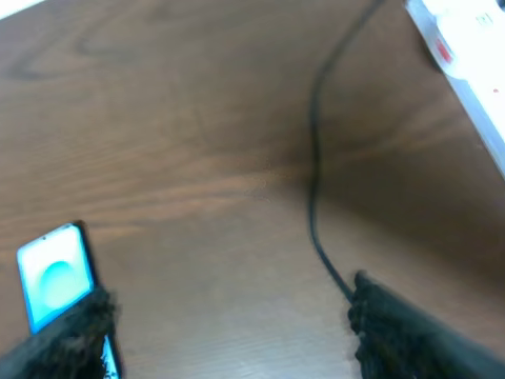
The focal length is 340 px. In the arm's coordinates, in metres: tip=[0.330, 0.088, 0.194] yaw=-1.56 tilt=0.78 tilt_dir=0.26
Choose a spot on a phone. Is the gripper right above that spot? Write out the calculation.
Phone: at (57, 270)
Going straight down, the gripper lands at: (279, 305)
Gap right in the image ≈ -0.214 m
Gap up in the image ≈ 0.029 m
Image right, in the arm's axes = (cos(yaw), sin(yaw)) = (cos(-1.56), sin(-1.56)) = (0.011, -1.000)
Image up, in the arm's axes = (-sin(yaw), cos(yaw)) = (1.000, 0.011)
Move = gap right × image right + gap up × image up = -0.214 × (0.011, -1.000) + 0.029 × (1.000, 0.011) = (0.027, 0.214) m
Goal = tip + move = (0.330, 0.088) + (0.027, 0.214) = (0.357, 0.302) m
Length of the move = √(0.027² + 0.214²) = 0.216 m
Lined up (within 0.02 m)? 0.216 ≥ 0.02, so no
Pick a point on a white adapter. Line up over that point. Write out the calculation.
White adapter: at (499, 66)
Going straight down, the gripper lands at: (279, 305)
Gap right in the image ≈ 0.183 m
Gap up in the image ≈ 0.181 m
Image right, in the arm's axes = (cos(yaw), sin(yaw)) = (cos(-1.56), sin(-1.56)) = (0.011, -1.000)
Image up, in the arm's axes = (-sin(yaw), cos(yaw)) = (1.000, 0.011)
Move = gap right × image right + gap up × image up = 0.183 × (0.011, -1.000) + 0.181 × (1.000, 0.011) = (0.183, -0.181) m
Goal = tip + move = (0.330, 0.088) + (0.183, -0.181) = (0.513, -0.093) m
Length of the move = √(0.183² + (-0.181)²) = 0.257 m
Lined up to begin with (within 0.02 m)? 0.257 ≥ 0.02, so no
